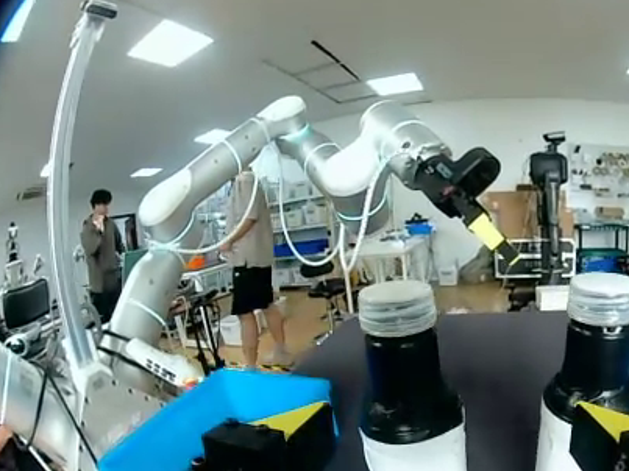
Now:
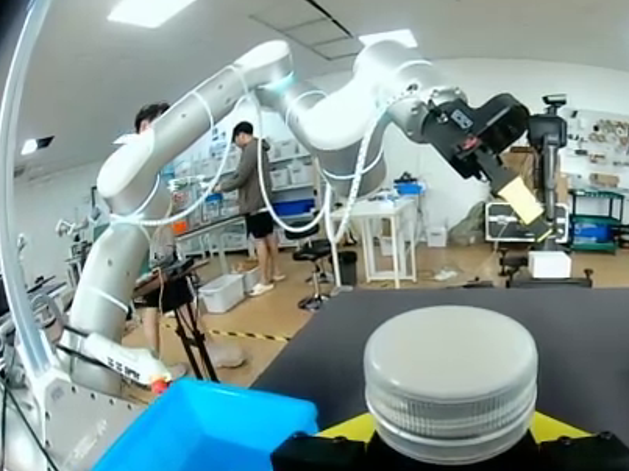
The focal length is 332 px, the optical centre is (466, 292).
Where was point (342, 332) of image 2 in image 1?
[353, 350]
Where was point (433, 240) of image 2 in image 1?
[444, 279]
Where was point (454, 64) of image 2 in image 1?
[461, 106]
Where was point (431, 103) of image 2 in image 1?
[419, 159]
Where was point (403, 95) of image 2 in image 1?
[398, 152]
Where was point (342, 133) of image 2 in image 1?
[353, 181]
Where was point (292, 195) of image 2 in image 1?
[307, 235]
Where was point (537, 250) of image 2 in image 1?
[544, 285]
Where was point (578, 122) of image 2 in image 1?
[581, 157]
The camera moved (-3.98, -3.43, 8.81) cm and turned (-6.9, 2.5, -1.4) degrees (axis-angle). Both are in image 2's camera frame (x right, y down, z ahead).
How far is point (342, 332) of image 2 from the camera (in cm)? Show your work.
Same point in image 1: (353, 350)
Lens distortion: too large to triangulate
Estimated depth ≈ 47.6 cm
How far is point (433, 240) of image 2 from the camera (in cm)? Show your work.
Same point in image 1: (444, 279)
Lens distortion: small
With the camera's turn undone = (444, 279) rotated by (6.9, -2.5, 1.4) degrees = (430, 238)
Shift in x = 430 - 433 = -3 px, too small to triangulate
Estimated depth ≈ 407.6 cm
